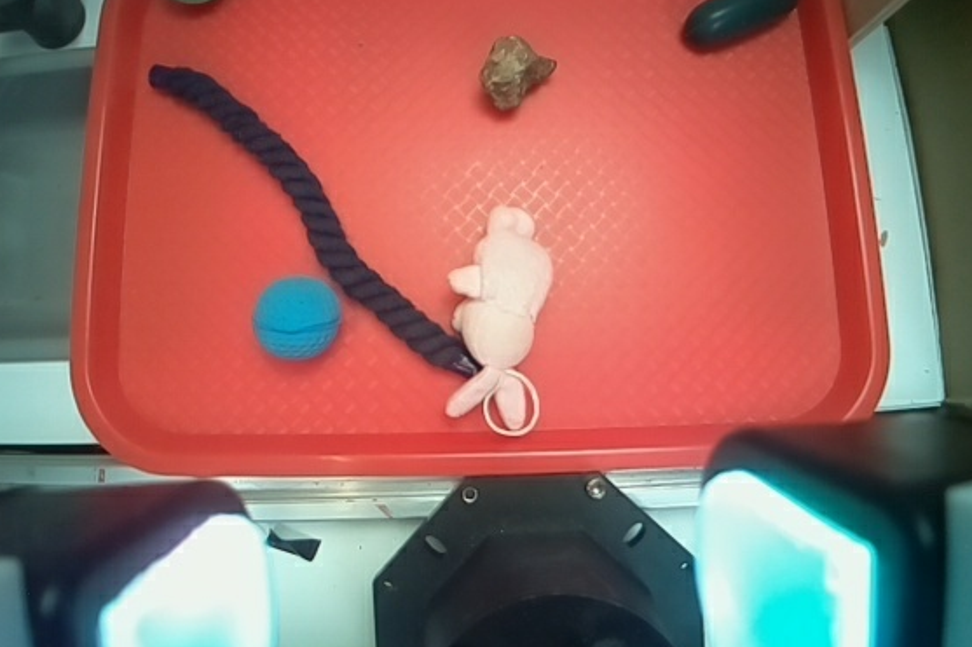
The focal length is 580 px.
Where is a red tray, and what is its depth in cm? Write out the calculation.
Pixel: (695, 292)
Edge pixels: (83, 193), (870, 187)
Size in the image = √((870 - 83)² + (193 - 187)²) = 787 px
Real size ≈ 40.9 cm
Distance = focal length · real size / size in the image = 580 · 40.9 / 787 = 30.1 cm
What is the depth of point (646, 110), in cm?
30.8
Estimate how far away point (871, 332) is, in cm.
28.6
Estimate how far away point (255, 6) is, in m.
0.308
